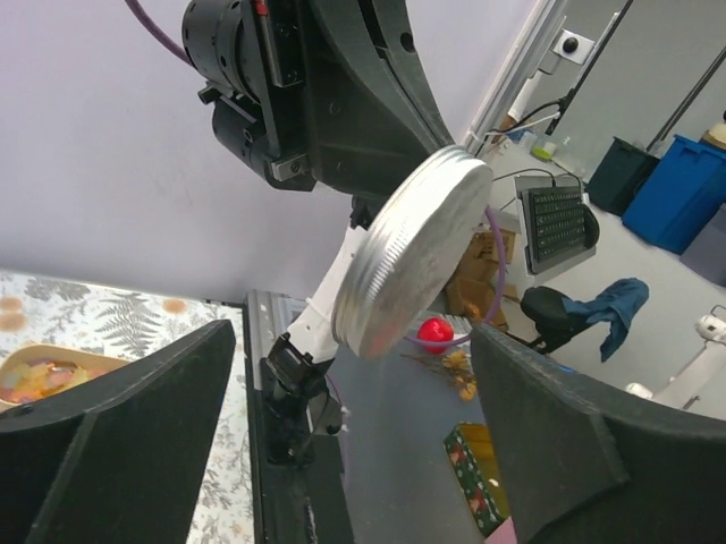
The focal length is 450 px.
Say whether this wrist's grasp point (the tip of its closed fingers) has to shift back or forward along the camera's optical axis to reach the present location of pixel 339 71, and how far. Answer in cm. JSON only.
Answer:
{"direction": "forward", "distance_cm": 4.6}

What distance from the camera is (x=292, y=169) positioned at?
223 mm

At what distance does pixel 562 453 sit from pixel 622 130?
297.4cm

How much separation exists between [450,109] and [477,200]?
684 mm

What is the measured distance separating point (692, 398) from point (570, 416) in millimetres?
1011

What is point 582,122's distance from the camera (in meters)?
2.66

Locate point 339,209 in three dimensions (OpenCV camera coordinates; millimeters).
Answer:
(-28, -128, 854)

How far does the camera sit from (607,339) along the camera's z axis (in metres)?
1.73

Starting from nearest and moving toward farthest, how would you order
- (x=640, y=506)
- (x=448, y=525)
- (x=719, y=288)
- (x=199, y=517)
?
(x=640, y=506)
(x=199, y=517)
(x=448, y=525)
(x=719, y=288)

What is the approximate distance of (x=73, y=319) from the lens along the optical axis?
0.69 metres

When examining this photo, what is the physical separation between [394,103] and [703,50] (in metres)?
2.84

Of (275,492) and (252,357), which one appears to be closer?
(275,492)

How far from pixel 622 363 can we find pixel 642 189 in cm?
84.6

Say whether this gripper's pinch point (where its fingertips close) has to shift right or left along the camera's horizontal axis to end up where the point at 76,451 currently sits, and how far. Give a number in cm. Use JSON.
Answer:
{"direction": "left", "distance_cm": 4.0}

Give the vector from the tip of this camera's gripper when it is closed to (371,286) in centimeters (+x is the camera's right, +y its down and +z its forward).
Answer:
(0.7, -1.5, -1.4)

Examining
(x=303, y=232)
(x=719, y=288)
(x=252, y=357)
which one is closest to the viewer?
(x=252, y=357)

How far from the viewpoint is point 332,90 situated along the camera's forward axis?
0.657 ft

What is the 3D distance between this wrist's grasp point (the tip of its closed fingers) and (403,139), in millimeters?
89

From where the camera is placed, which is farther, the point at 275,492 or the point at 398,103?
the point at 275,492

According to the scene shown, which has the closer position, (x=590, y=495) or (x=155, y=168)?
(x=590, y=495)

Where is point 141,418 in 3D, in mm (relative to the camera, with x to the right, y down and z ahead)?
(-42, 28, 86)

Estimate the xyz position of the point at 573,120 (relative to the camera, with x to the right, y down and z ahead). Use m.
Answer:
(1.341, -0.952, 2.699)

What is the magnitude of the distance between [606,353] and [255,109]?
1854mm

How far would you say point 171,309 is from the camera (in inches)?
31.07

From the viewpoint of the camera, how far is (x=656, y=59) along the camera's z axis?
7.565 feet

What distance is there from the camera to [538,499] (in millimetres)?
94

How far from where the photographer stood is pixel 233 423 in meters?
0.65
